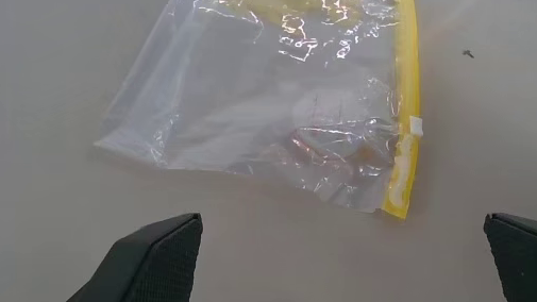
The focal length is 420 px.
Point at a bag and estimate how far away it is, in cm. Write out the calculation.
Position in the image: (274, 71)
Edge pixels: (150, 36), (417, 93)
Apparent span = sqrt((417 - 150)**2 + (93 - 36)**2) = 273 px
True span ~ 14.5 cm
Distance from the camera = focal length * true span / apparent span = 420 * 14.5 / 273 = 22.3 cm
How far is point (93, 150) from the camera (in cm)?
17.0
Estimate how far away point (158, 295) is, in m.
0.074
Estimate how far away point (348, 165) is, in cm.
18.5
